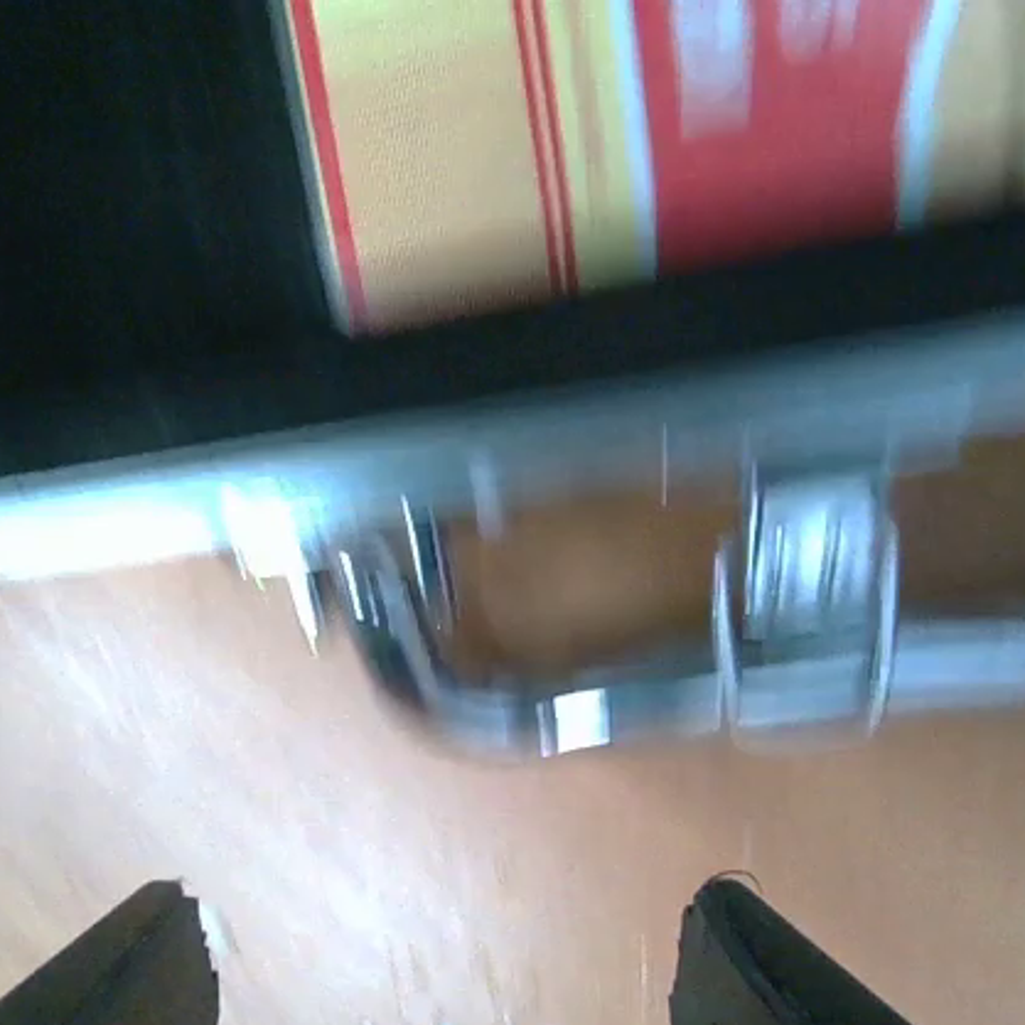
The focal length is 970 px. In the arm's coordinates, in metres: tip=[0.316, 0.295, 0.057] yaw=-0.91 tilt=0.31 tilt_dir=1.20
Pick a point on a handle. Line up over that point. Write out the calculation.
Handle: pixel (628, 677)
Where the gripper would land: (491, 765)
Error right in the picture ≈ 0.019 m
Error up in the picture ≈ 0.016 m
Picture right, in the arm's axes = (cos(yaw), sin(yaw)) = (cos(-0.91), sin(-0.91)) = (0.614, -0.790)
Picture up, in the arm's axes = (-sin(yaw), cos(yaw)) = (0.790, 0.614)
Move = error right * picture right + error up * picture up = 0.019 * (0.614, -0.790) + 0.016 * (0.790, 0.614) = (0.024, -0.005) m
Target = tip + move = (0.316, 0.295) + (0.024, -0.005) = (0.340, 0.290) m
Length of the move = sqrt(0.024^2 + (-0.005)^2) = 0.025 m
Already lined up (within 0.02 m)? 0.025 >= 0.02, so no
